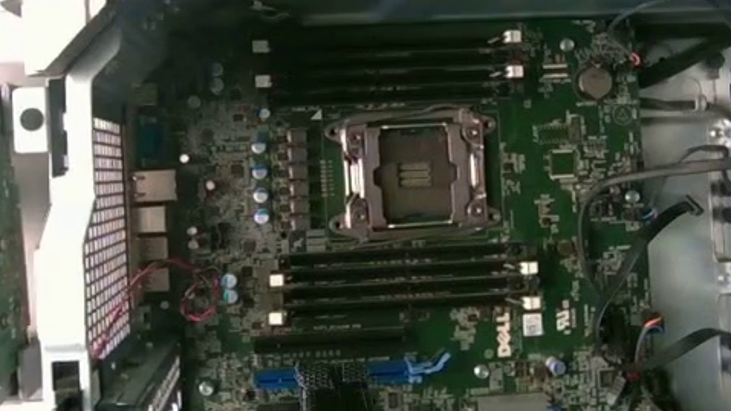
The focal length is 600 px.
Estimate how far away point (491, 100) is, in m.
0.365
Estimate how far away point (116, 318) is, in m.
0.297
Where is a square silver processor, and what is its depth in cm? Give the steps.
Location: (413, 165)
Opposite edges: (344, 177), (483, 169)
Size in the image = √((483 - 344)² + (177 - 169)²) = 139 px
Physical size ≈ 8.3 cm
Distance from the camera = focal length × physical size / size in the image = 600 × 8.3 / 139 = 35.8 cm
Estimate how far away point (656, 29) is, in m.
0.375
